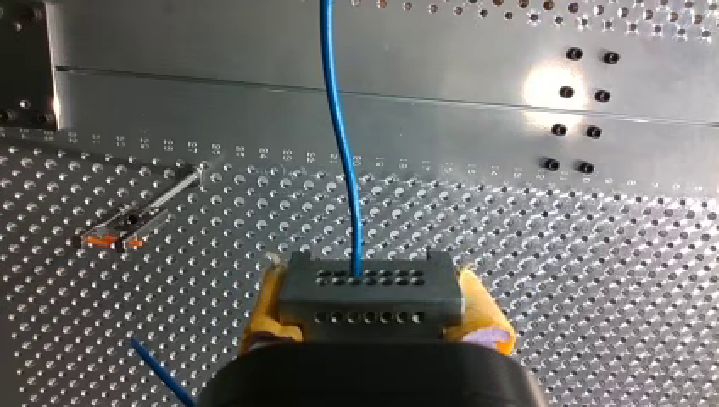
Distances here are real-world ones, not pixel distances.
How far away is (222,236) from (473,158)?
23.2 cm

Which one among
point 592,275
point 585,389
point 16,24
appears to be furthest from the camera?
point 585,389

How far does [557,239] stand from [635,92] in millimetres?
139

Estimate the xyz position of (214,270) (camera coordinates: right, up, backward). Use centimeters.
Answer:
(-13.5, -4.8, -46.9)

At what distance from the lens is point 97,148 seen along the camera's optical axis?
433 mm

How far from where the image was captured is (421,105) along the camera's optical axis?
424 millimetres

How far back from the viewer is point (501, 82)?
0.419m

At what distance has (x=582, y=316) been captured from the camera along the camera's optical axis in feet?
1.600

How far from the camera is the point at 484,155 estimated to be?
1.437 feet

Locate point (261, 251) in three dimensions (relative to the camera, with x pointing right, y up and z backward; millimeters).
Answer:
(-91, -31, -464)

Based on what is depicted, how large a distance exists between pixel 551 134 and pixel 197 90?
298 mm

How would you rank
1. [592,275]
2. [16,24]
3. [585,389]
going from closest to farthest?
1. [16,24]
2. [592,275]
3. [585,389]

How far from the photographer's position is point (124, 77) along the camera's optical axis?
16.37 inches

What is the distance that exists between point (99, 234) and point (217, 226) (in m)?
0.159

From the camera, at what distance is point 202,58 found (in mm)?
411

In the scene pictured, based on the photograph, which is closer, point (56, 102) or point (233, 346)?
point (56, 102)

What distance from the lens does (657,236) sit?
46.3 centimetres

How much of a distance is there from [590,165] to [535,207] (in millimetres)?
58

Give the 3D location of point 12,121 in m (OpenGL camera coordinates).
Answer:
(-0.287, 0.079, -0.420)

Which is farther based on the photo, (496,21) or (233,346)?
(233,346)

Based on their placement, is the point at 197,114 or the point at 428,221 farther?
the point at 428,221

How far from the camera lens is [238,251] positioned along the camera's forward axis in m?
0.464
